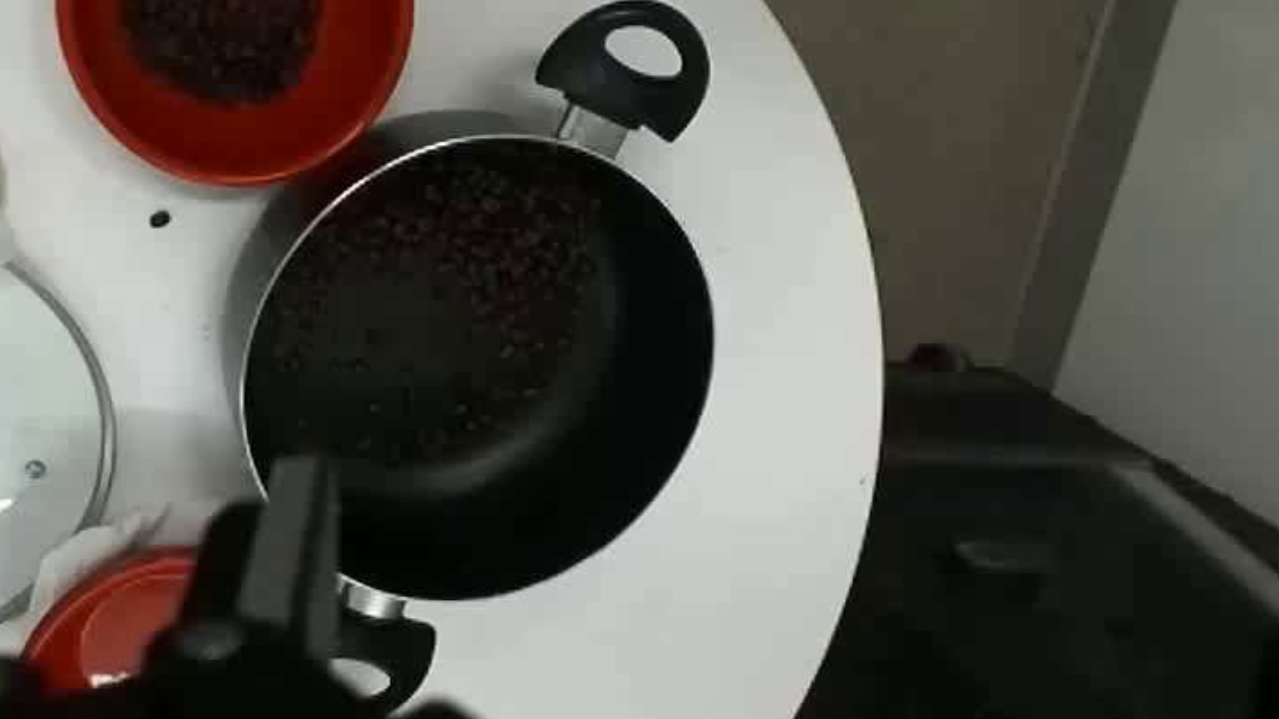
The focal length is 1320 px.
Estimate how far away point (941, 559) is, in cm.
126.0
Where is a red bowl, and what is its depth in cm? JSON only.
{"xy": [247, 144], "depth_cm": 67.2}
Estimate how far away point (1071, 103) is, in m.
1.781
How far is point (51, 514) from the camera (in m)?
0.708
